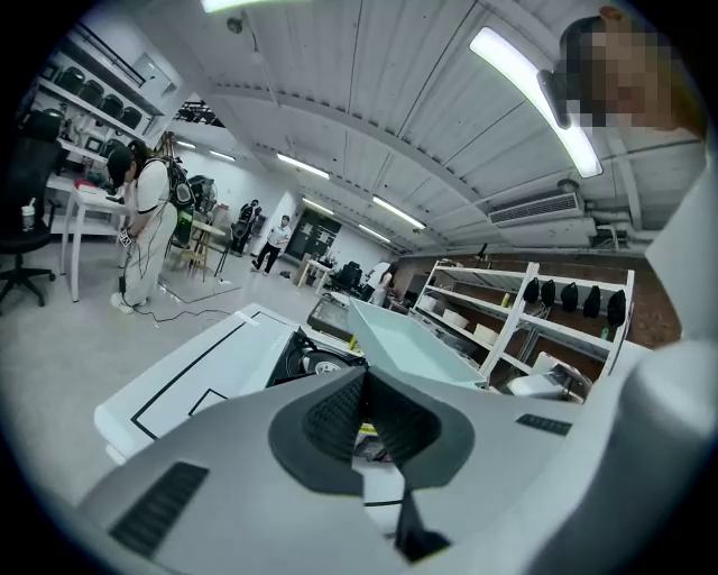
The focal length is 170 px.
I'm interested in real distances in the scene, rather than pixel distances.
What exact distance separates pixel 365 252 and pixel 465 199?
11.580ft

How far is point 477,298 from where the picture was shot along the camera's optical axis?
2.706 m

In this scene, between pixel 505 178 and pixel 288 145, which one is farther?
pixel 288 145

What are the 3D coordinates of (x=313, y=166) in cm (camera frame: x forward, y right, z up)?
(284.8, -95.4, 233.8)

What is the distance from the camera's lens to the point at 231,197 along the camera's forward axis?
12.457 feet

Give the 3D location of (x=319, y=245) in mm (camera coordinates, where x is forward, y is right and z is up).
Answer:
(4993, -1314, 1244)

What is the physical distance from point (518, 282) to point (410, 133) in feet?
7.484

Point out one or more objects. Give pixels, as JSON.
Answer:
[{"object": "pan", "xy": [410, 343]}]

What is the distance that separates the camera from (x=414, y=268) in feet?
16.662

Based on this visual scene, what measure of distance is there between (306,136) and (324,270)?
9.623ft

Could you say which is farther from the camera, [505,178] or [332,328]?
[505,178]

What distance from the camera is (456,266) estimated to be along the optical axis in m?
2.820

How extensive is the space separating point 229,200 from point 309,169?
2876 mm

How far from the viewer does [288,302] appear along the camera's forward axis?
2.977 metres

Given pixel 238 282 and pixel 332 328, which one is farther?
pixel 238 282

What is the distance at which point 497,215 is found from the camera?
1.914 meters

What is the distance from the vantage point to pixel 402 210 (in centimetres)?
316.6

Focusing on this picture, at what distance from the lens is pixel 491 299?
2391 millimetres
